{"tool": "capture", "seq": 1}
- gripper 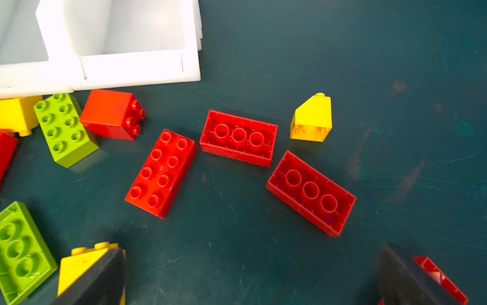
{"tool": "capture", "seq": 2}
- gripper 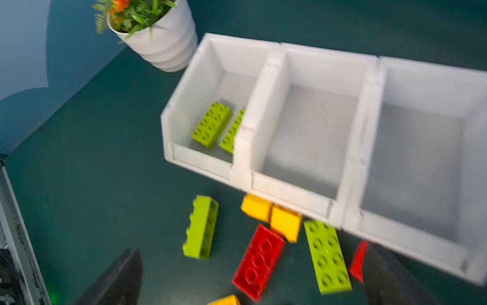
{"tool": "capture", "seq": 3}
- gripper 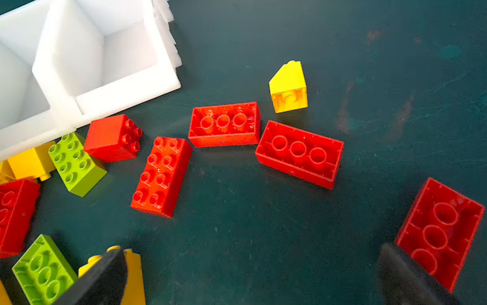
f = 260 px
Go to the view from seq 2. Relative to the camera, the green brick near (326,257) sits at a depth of 30 centimetres.
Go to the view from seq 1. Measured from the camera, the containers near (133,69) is 24 centimetres away.
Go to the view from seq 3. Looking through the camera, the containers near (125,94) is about 27 centimetres away.
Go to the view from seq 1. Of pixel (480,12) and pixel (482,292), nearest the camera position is pixel (482,292).
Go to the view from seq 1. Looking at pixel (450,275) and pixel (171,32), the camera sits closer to pixel (450,275).
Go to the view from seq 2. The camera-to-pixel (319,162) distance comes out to 36 centimetres.
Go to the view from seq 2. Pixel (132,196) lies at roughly 41 centimetres from the camera.
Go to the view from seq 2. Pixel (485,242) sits 24 centimetres from the camera.
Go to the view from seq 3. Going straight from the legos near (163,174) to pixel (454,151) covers 24 centimetres.
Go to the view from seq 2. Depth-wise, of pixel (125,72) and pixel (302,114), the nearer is pixel (302,114).
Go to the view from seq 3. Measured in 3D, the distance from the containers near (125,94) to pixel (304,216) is 21 centimetres.
